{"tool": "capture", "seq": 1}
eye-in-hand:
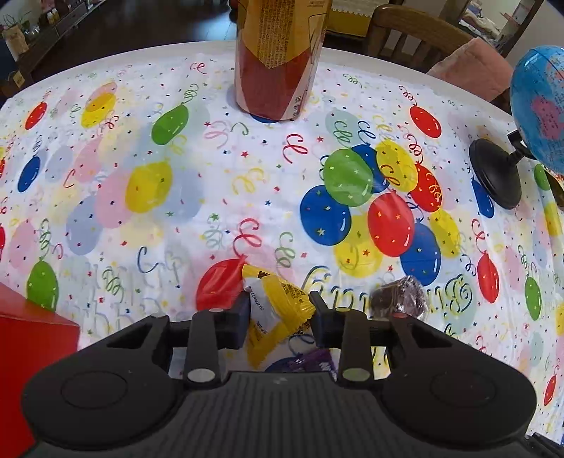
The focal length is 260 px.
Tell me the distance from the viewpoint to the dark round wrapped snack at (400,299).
5.9 inches

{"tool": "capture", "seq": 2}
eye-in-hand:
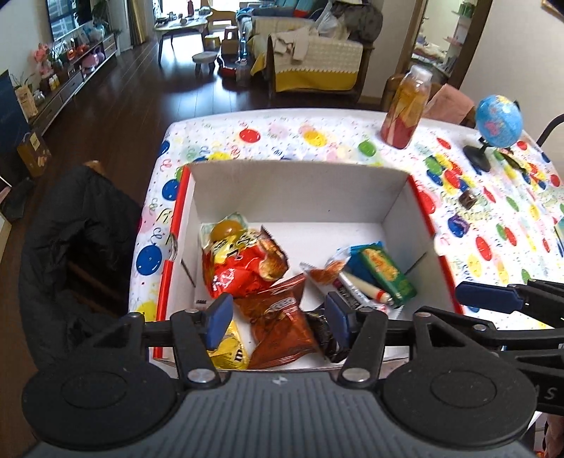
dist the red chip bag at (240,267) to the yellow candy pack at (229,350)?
3.4 inches

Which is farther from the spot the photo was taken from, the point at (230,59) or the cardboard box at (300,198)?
the point at (230,59)

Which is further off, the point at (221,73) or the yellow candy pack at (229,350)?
the point at (221,73)

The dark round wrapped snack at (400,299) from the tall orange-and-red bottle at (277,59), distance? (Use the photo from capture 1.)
7.2 inches

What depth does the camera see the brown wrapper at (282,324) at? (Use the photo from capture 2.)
9.8 inches

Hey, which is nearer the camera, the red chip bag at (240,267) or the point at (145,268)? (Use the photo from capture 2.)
the red chip bag at (240,267)

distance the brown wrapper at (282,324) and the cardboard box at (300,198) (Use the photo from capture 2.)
6.5 inches

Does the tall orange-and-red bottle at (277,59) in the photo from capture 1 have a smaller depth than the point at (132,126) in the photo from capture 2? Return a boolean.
true

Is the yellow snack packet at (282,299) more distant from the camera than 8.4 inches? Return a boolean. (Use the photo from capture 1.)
false

